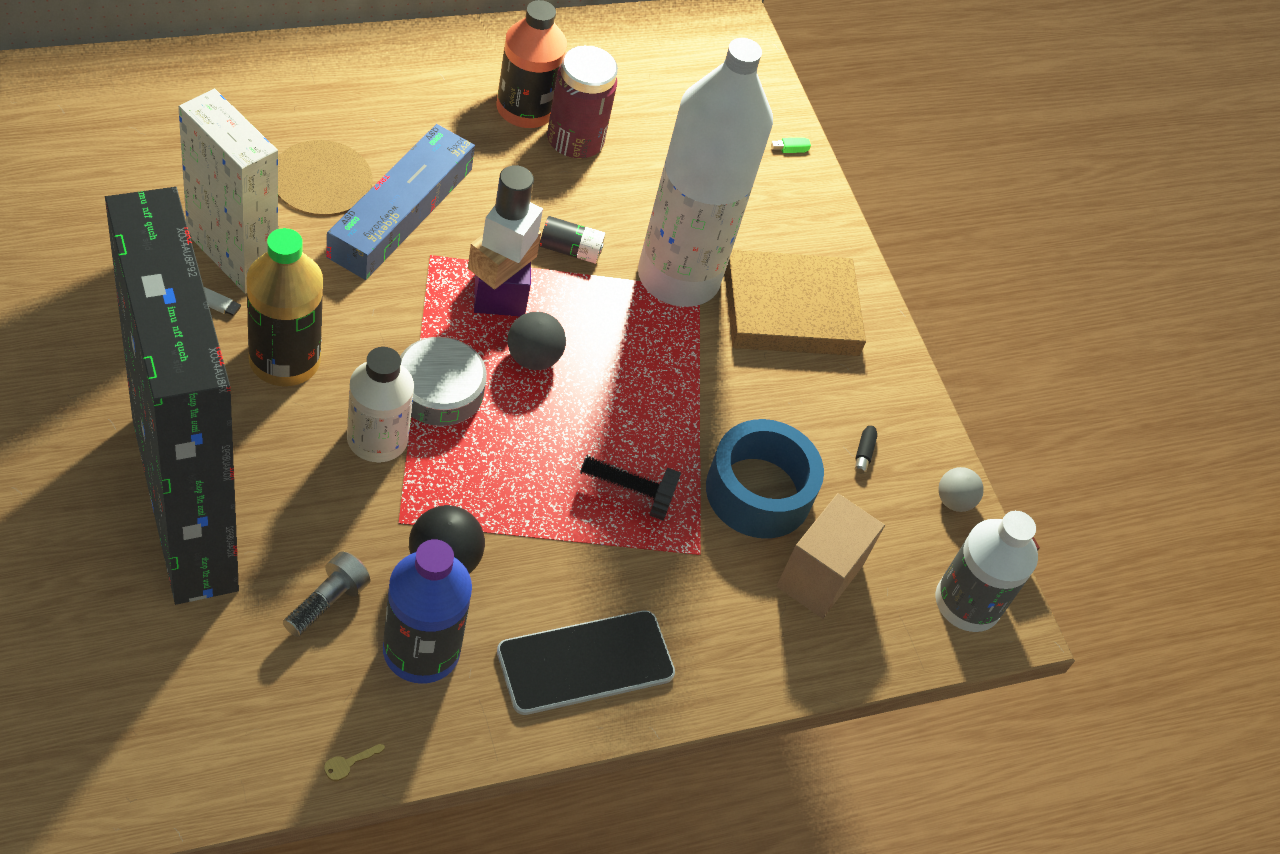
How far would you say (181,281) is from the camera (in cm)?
127.8

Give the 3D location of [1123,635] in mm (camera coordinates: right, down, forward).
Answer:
(752, 324, 2658)

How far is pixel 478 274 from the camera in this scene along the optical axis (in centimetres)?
165.1

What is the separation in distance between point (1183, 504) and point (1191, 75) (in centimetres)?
107.7

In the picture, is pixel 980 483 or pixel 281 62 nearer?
pixel 980 483

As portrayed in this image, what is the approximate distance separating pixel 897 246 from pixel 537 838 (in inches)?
51.05

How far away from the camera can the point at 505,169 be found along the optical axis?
1.577 m

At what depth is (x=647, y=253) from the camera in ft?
5.642

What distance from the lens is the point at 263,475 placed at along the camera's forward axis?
1547 mm

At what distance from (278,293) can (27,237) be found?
1.048 feet

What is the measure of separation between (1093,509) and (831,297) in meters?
1.201

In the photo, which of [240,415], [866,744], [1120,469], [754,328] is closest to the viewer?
[240,415]

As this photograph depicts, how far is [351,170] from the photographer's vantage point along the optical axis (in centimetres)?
176.8

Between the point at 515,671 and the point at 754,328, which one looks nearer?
the point at 515,671

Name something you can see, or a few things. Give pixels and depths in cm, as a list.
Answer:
- box [176,391]: 122.1 cm

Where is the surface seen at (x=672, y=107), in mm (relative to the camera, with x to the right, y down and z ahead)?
(36, -357, 1908)

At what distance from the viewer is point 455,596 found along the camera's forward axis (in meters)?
1.370

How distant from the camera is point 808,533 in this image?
59.87 inches
